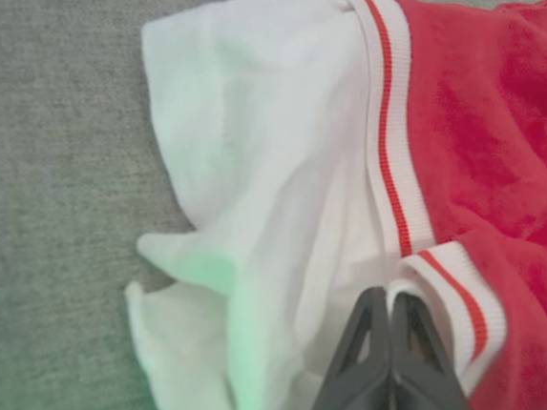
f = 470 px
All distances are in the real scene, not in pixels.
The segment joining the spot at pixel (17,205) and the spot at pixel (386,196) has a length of 0.079 m.
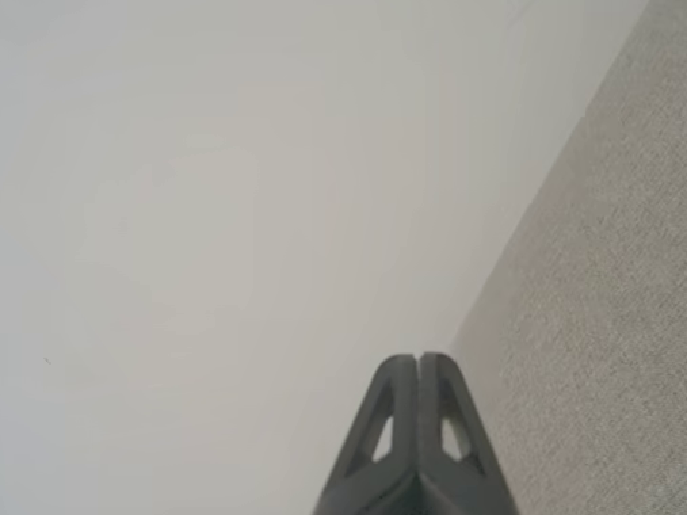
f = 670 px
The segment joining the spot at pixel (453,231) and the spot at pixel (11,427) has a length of 0.508 m.
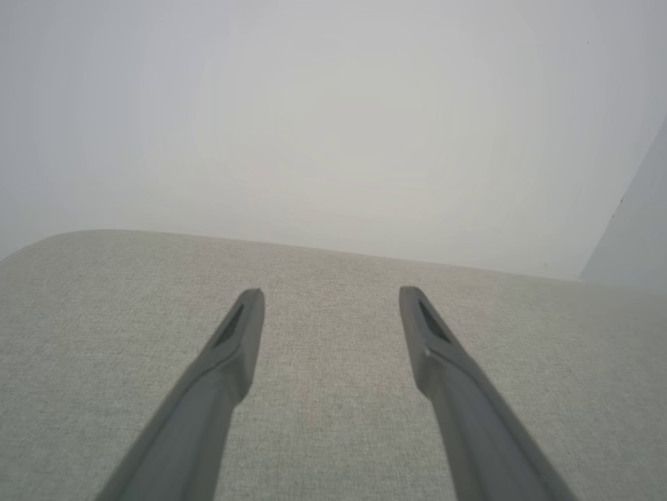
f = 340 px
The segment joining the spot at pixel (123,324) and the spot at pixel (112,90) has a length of 0.457 m.
